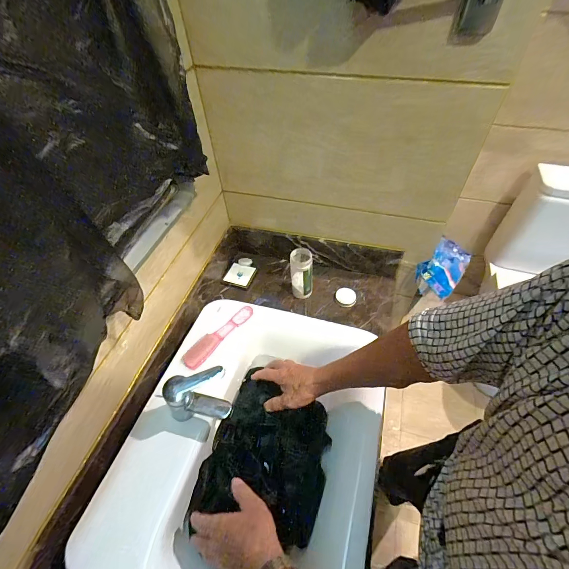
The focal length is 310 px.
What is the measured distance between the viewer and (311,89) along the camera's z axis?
641 millimetres

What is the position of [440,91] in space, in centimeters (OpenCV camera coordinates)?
(29.6, -36.5, 59.0)

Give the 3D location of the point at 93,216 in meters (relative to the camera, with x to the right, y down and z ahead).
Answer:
(-0.286, -0.102, 0.467)

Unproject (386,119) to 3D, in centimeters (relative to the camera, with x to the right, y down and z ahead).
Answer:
(21.5, -34.7, 65.6)

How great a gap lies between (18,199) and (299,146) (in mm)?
568

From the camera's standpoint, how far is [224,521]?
1.514 feet

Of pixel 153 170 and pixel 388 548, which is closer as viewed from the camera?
pixel 153 170

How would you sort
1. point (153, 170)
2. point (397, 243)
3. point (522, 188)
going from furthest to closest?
point (522, 188)
point (397, 243)
point (153, 170)

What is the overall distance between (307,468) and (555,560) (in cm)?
44.3

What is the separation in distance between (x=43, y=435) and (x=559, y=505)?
53.1cm

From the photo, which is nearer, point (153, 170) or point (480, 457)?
point (480, 457)

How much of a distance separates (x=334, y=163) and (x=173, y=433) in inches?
27.13

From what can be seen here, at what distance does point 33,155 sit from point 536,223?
164.0 cm

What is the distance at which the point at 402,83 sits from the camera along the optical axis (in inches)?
23.31

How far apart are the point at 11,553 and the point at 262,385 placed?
0.480m

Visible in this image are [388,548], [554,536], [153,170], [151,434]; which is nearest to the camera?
[554,536]

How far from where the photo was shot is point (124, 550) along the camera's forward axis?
48.0 cm

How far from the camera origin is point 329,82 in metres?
0.619

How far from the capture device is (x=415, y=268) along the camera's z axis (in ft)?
3.057

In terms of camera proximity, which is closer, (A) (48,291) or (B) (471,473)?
(B) (471,473)

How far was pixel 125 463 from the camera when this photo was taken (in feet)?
1.857

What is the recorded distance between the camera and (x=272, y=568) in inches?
14.91

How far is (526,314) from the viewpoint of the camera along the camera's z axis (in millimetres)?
304
